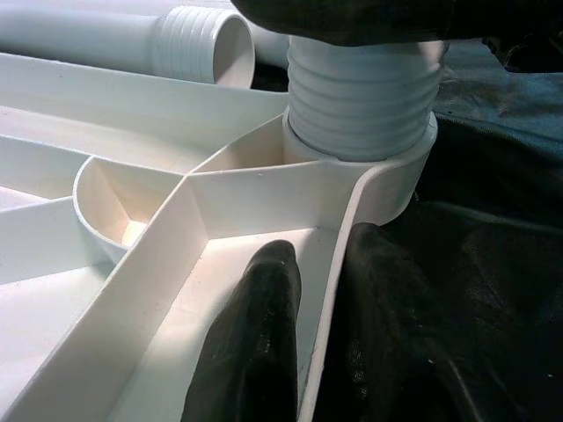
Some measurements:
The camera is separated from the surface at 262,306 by 7 centimetres.
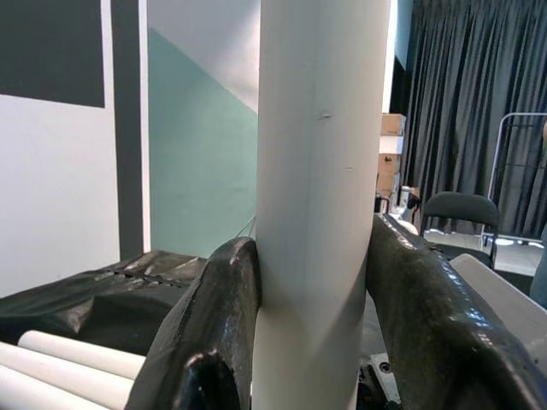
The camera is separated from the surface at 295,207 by 8 centimetres.
